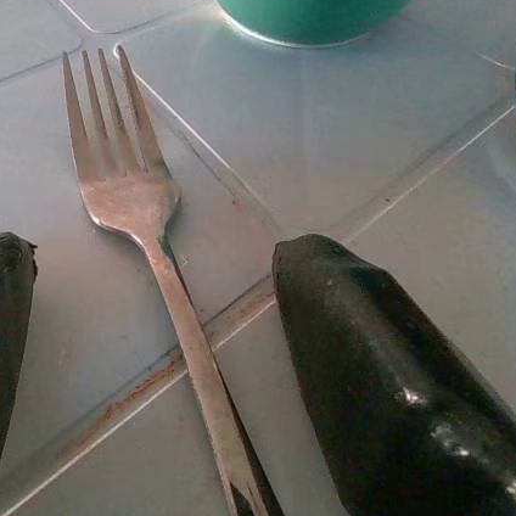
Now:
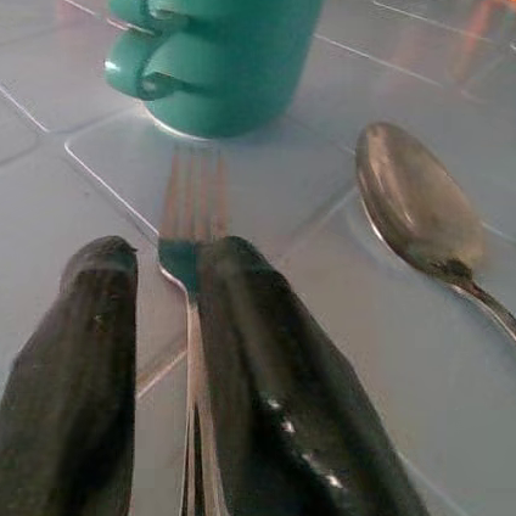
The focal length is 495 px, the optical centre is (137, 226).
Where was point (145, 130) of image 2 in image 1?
[215, 33]
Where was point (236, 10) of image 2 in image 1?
out of view
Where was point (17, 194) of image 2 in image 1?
[48, 105]
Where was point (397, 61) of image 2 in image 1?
out of view
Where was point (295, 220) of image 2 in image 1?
[411, 154]
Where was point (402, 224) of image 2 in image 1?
out of view
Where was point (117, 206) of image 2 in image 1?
[171, 125]
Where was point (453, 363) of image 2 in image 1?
out of view
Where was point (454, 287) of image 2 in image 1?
out of view
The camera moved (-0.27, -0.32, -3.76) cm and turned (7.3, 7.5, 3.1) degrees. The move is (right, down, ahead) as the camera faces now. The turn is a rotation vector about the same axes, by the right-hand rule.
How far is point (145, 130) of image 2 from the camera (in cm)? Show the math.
In image 1: (215, 33)
Lens distortion: small
Without the rotation = (215, 33) rotated by (-7.3, -7.5, -3.1) degrees = (139, 102)
Shift in y = 102 − 130 = -28 px
Pixels from centre = 102 − 226 = -124 px
Depth = (focal length × move down − pixels from centre × move ahead) ÷ shift = (495 × (-0.32) − (-124) × (-3.76)) ÷ (-28) = (-158.4 − 466.24) ÷ (-28) = -624.64 ÷ (-28) = 22.3 cm
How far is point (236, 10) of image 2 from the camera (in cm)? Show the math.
In image 1: out of view, so can't triangulate
Depth by eye ≈ 16.5 cm
